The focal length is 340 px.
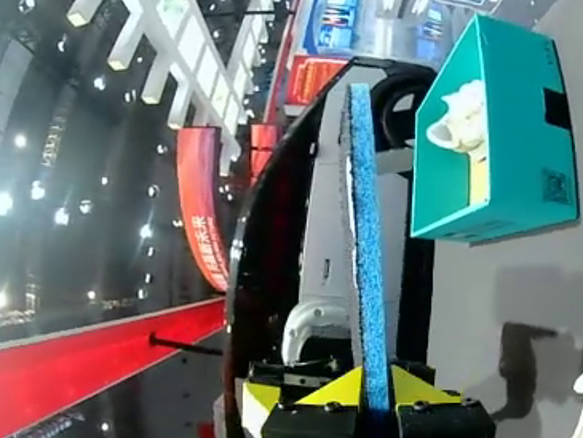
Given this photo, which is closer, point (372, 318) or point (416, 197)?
point (372, 318)

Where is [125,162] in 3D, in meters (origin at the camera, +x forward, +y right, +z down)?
(5.292, -2.902, -0.988)

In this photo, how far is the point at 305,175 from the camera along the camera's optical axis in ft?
9.215

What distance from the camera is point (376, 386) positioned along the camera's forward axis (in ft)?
0.292

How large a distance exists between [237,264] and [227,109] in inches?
188.69

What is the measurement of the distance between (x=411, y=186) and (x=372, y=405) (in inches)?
110.31

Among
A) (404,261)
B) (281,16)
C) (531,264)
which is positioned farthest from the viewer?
(281,16)

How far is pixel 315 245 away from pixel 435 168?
2005 mm

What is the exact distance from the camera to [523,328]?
41.5cm

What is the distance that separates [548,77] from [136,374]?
6720 millimetres

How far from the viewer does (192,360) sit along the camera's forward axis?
233.02 inches

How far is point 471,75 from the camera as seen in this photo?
1.660 ft

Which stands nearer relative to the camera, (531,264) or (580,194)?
(580,194)

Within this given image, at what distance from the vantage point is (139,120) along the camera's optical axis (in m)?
5.428

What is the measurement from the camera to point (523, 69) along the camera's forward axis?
350 mm

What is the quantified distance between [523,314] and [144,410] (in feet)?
22.676

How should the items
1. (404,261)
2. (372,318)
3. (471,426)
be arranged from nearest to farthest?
(471,426), (372,318), (404,261)

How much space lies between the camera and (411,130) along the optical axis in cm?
275.3

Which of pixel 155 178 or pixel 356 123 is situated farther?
pixel 155 178

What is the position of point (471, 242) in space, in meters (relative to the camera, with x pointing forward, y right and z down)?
(0.630, 0.371, 0.045)

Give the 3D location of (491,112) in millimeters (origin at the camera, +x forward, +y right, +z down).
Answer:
(341, 230, -134)

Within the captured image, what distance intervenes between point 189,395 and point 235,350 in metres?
3.981

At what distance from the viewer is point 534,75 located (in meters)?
0.348
